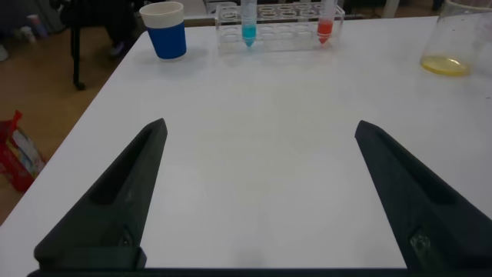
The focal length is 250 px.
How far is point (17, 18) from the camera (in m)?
2.563
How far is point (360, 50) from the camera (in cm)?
49.2
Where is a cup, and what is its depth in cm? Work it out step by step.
Position in the image: (163, 15)
Endpoints: (148, 32), (183, 29)
Apparent size = √((183 − 148)² + (32 − 29)²) = 35 px
Actual size ≈ 6.2 cm
Distance from the camera = focal length × actual size / apparent size = 250 × 6.2 / 35 = 44.3 cm
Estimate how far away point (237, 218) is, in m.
0.241
